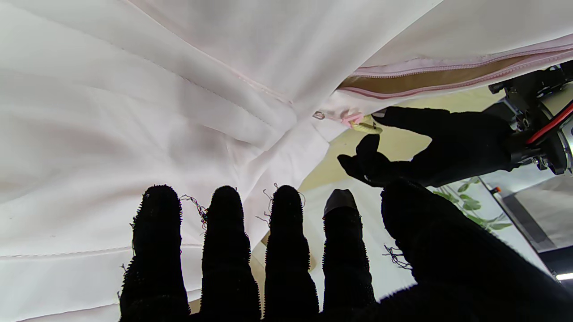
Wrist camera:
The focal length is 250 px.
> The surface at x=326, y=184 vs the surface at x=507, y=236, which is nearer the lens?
surface at x=326, y=184
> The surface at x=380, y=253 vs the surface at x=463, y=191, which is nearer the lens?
surface at x=380, y=253
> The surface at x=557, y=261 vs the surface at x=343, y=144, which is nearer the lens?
surface at x=343, y=144
